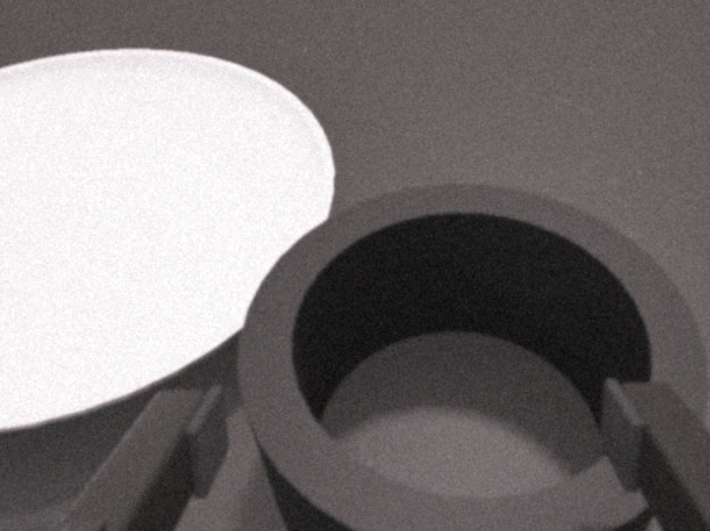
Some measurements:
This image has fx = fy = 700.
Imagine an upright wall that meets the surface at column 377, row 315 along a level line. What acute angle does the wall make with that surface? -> About 0 degrees.
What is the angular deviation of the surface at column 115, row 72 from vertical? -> About 45 degrees.
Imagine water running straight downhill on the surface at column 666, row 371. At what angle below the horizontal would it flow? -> About 0 degrees.
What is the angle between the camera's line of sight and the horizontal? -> About 46 degrees.
